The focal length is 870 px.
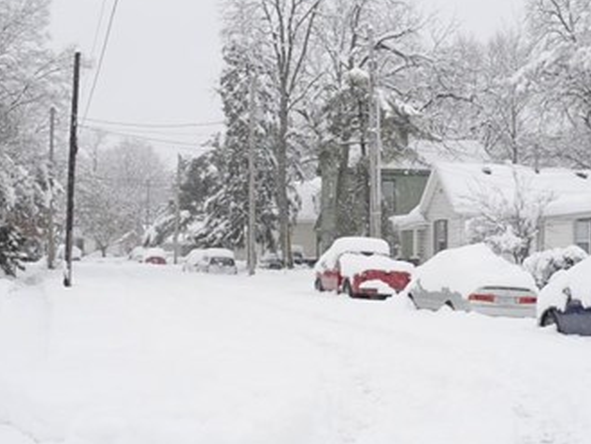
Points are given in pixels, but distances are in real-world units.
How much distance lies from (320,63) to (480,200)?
1916cm

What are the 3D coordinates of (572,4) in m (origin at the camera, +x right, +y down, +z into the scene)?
(14.70, -11.55, 45.76)

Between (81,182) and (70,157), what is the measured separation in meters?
30.1

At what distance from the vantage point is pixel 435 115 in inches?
1729

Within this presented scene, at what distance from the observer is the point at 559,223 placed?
32.7 meters

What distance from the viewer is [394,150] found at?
4039cm

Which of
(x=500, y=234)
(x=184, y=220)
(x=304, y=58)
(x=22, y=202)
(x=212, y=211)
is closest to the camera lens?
(x=500, y=234)

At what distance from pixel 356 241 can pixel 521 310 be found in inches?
404

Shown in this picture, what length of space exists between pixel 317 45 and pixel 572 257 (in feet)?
80.1

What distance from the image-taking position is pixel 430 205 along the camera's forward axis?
4070 cm

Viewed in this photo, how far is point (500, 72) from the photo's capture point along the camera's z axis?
55.1m

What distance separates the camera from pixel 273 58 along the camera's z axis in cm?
4483

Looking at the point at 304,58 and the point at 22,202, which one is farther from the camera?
the point at 304,58

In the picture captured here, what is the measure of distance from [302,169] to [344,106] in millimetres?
16091

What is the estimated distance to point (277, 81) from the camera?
45861mm

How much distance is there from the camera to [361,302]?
22.3m

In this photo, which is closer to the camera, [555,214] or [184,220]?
[555,214]

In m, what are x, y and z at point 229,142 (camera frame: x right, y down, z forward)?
(-3.90, -4.67, 51.95)

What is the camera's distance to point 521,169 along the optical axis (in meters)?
38.4

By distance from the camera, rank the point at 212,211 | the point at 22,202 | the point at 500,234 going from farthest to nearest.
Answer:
the point at 212,211
the point at 22,202
the point at 500,234

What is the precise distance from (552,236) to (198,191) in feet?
98.2

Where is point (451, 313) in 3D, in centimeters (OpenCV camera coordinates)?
(315, 185, 1735)

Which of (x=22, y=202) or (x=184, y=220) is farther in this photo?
(x=184, y=220)
